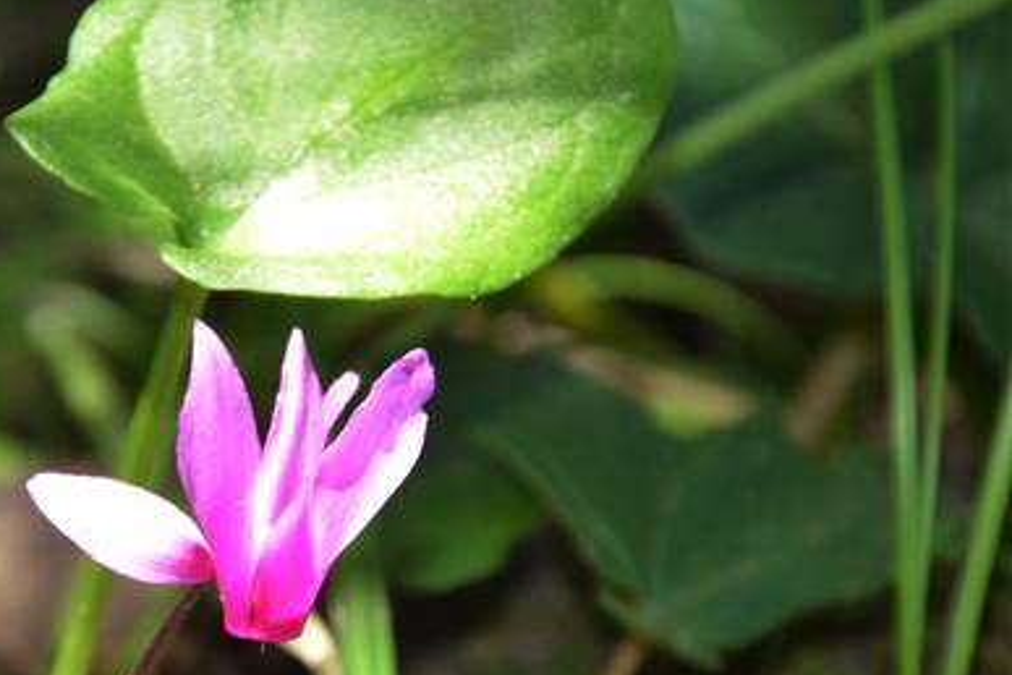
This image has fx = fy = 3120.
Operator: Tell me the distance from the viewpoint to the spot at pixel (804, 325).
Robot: 39.4 cm, roughly.
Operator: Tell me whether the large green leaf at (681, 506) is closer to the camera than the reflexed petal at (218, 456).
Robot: No.
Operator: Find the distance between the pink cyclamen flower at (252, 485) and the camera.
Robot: Roughly 23.5 cm from the viewpoint.
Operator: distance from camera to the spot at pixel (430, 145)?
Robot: I'd estimate 25.6 cm.
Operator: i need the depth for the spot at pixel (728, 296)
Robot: 39.2 cm from the camera.
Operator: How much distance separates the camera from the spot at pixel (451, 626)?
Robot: 34.8 cm from the camera.
